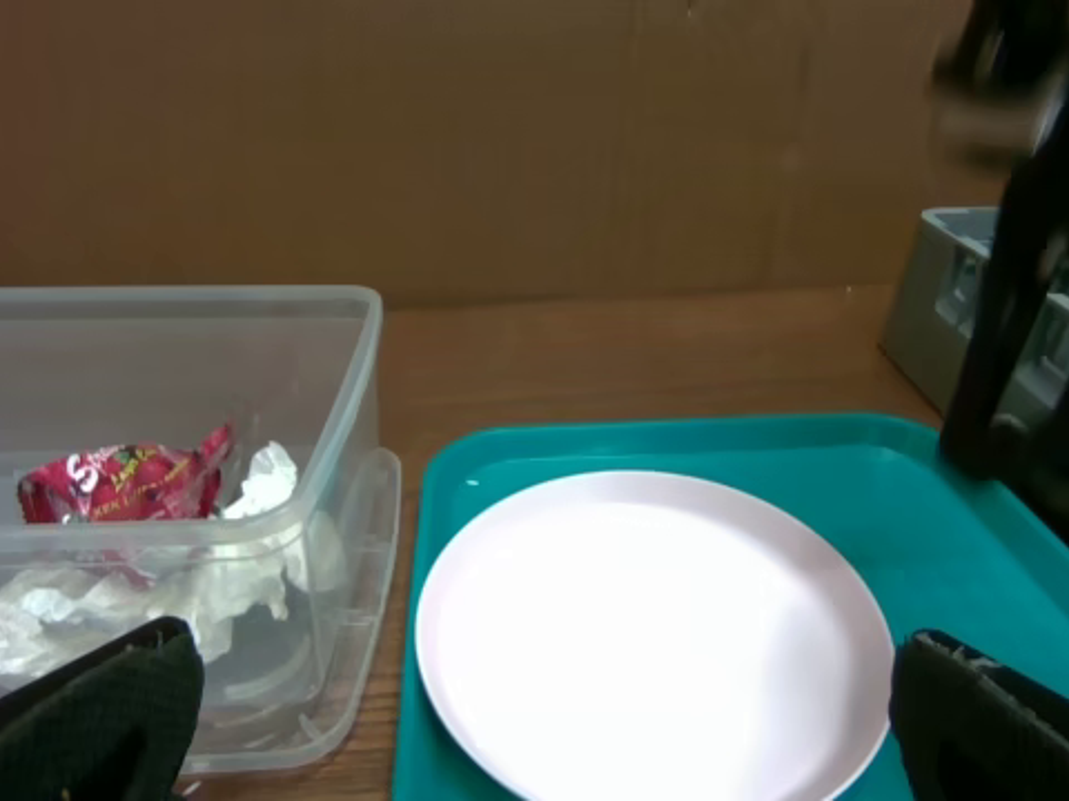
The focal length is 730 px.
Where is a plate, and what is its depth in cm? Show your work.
Location: (653, 646)
Edge pixels: (415, 636), (889, 636)
Apparent size = 889 - 415 = 474 px
Actual size ~ 18.9 cm
Distance = focal length * actual size / apparent size = 730 * 18.9 / 474 = 29.1 cm
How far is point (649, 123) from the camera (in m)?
0.558
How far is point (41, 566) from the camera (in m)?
0.214
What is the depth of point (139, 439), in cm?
39.2
